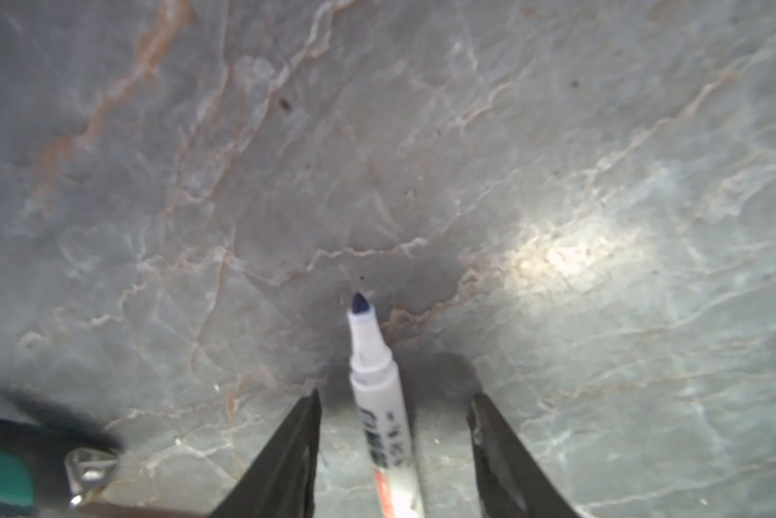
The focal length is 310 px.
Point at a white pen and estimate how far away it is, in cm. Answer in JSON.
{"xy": [375, 380], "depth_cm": 8.5}
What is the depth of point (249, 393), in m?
0.105
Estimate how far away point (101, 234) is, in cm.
9.2
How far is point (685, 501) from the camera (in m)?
0.098
